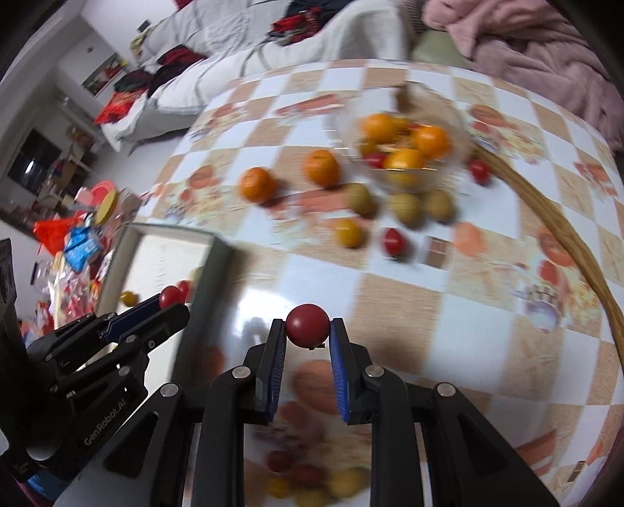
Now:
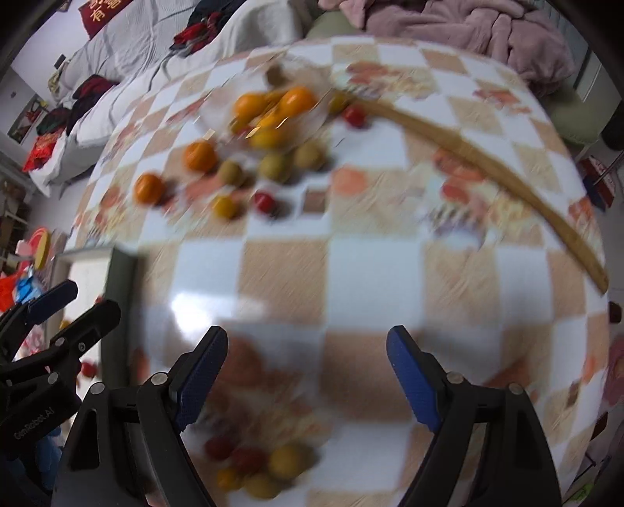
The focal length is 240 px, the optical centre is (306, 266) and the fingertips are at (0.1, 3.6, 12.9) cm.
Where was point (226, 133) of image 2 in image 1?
[352, 151]
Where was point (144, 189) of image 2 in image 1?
[255, 185]
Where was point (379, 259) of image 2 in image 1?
[479, 323]
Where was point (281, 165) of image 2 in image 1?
[414, 208]
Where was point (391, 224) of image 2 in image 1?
[495, 292]
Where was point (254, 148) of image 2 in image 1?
[387, 180]
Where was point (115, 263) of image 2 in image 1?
[213, 254]
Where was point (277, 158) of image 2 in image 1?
[411, 200]
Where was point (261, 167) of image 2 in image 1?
[391, 201]
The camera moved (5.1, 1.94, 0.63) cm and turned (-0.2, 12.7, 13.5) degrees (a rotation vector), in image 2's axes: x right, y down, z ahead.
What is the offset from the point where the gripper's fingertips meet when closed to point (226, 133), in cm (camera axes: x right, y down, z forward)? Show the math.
In image 1: (352, 151)
Lens distortion: too large to triangulate
Depth by eye: about 20.4 cm
Right of the camera: about -7.9 cm
Down from the camera: about -13.2 cm
Offset = (right, down, depth) - fingertips = (-7.9, -13.2, 20.4) - (0.1, 3.6, 12.9) = (-8.0, -16.8, 7.5) cm
Would the fingertips close on that exact spot? no
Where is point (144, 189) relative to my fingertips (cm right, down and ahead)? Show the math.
In image 1: (255, 185)
Lens distortion: too large to triangulate
Depth by eye: about 19.3 cm
Right of the camera: about -16.3 cm
Down from the camera: about -7.8 cm
Offset = (right, down, depth) - fingertips = (-16.3, -7.8, 19.3) - (0.1, 3.6, 12.9) = (-16.4, -11.4, 6.4) cm
Would the fingertips close on that exact spot? no
